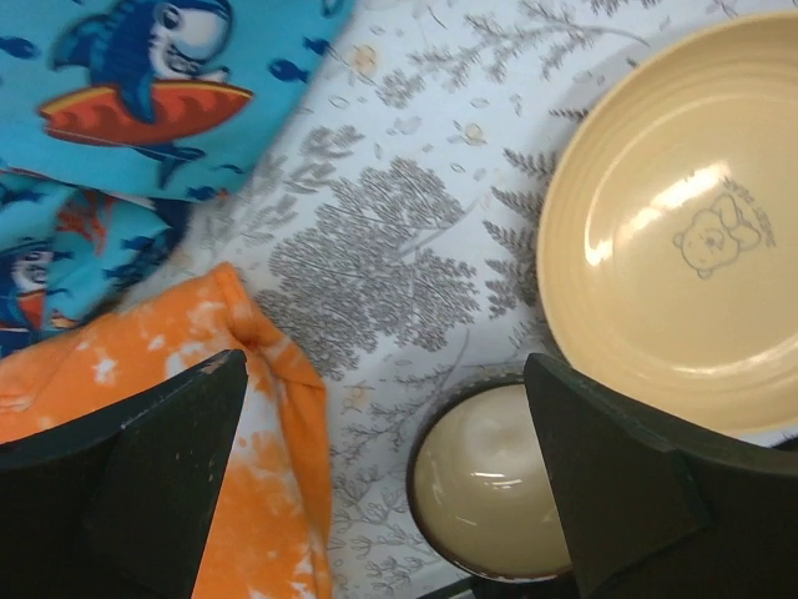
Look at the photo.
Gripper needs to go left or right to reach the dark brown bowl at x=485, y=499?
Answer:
right
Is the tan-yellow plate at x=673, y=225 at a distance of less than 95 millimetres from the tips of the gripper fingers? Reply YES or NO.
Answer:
NO.
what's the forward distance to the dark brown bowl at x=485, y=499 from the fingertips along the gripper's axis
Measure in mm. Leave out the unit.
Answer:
10
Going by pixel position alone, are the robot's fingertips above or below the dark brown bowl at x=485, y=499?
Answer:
Above.
